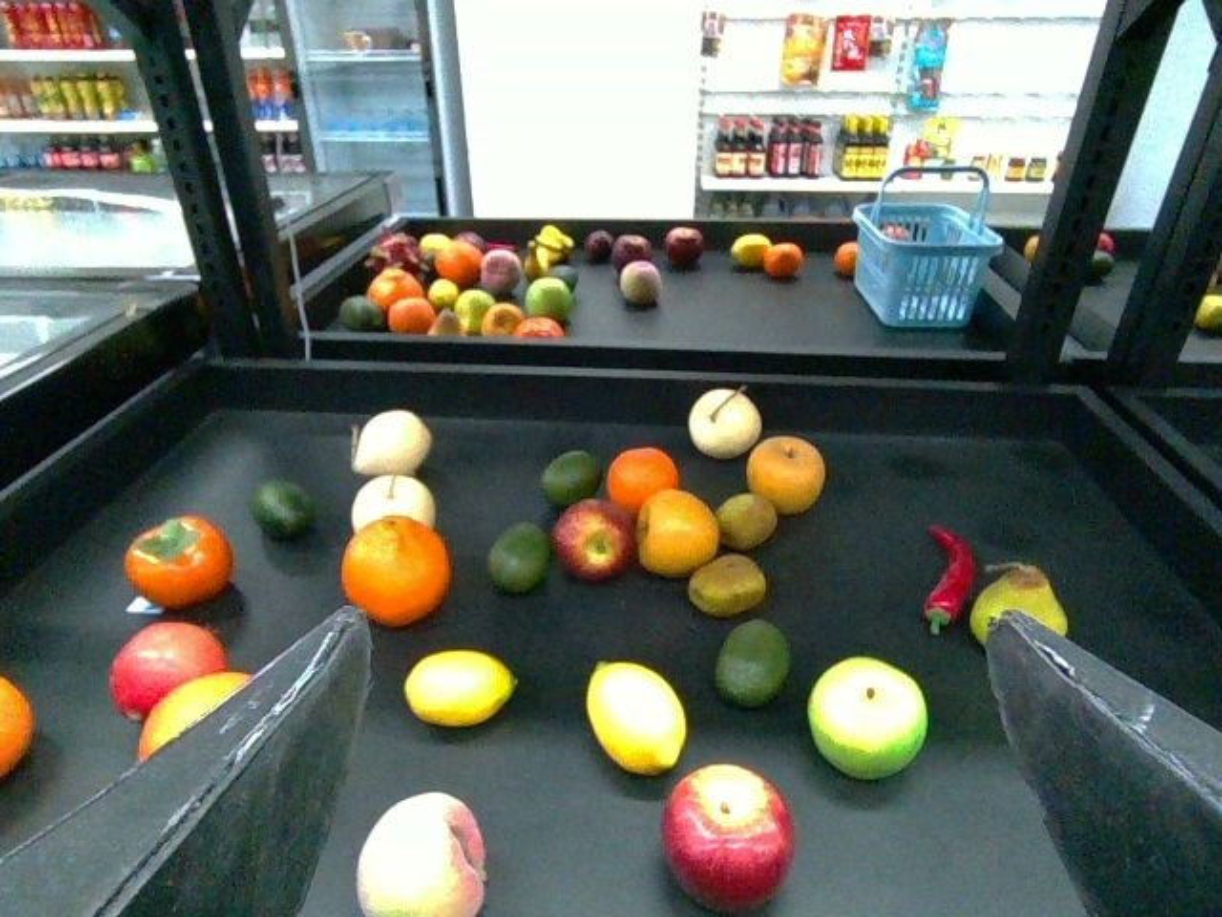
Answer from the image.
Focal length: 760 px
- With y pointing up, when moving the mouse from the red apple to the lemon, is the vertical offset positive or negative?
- Negative
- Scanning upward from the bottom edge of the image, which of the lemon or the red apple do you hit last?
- The red apple
